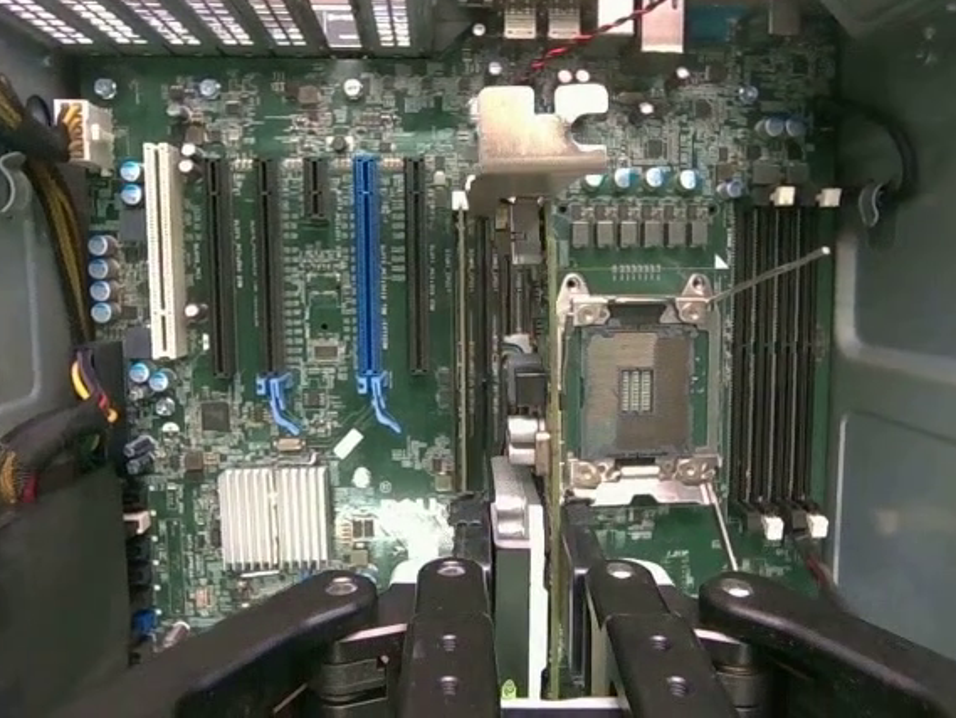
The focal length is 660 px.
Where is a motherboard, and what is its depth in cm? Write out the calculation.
Location: (325, 322)
Endpoints: (118, 339), (830, 292)
Span in pixels = √((830 - 118)² + (339 - 292)²) = 714 px
Physical span ≈ 31.0 cm
Distance = focal length × physical span / span in pixels = 660 × 31.0 / 714 = 28.7 cm
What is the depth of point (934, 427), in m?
0.240
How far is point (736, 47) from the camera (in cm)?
28.6
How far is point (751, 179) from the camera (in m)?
0.289
